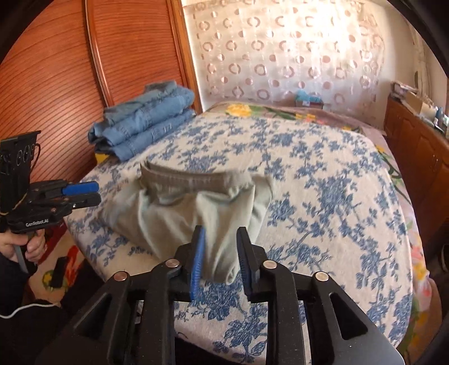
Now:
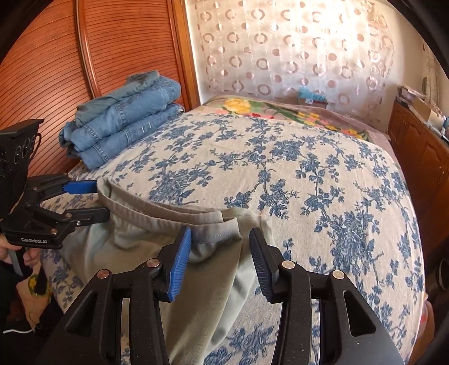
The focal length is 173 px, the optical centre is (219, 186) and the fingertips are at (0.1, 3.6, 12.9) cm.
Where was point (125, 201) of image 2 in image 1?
[164, 172]
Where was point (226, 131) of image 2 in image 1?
[234, 129]
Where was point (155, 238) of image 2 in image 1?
[192, 192]
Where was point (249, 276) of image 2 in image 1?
[262, 209]
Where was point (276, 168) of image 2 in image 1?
[274, 151]
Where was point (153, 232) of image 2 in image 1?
[189, 189]
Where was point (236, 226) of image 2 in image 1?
[251, 178]
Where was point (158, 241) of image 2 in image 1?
[195, 193]
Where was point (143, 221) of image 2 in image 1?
[181, 182]
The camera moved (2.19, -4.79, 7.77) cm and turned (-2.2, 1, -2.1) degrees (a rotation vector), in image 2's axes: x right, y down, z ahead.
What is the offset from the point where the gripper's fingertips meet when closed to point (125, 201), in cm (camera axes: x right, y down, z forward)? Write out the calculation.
In image 1: (164, 172)
Lens distortion: too large to triangulate
Depth: about 17.4 cm
Right of the camera: about -10.6 cm
Down from the camera: about 1.7 cm
Offset = (right, down, depth) - fingertips = (-10.6, 1.7, 17.4) - (0.1, 3.6, 12.9) = (-10.7, -1.9, 4.5) cm
Would the fingertips close on that exact spot? no
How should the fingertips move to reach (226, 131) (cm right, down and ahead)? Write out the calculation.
In image 1: (234, 129)
Lens distortion: small
With the camera's turn undone = (234, 129) rotated by (2.2, -1, 2.1) degrees = (233, 122)
Parallax in y = 122 - 131 = -9 px, too small to triangulate
Depth: about 32.2 cm
Right of the camera: about 1.2 cm
Down from the camera: about -10.5 cm
Offset = (right, down, depth) - fingertips = (1.2, -10.5, 32.2) - (0.1, 3.6, 12.9) = (1.1, -14.1, 19.3) cm
Would the fingertips close on that exact spot? no
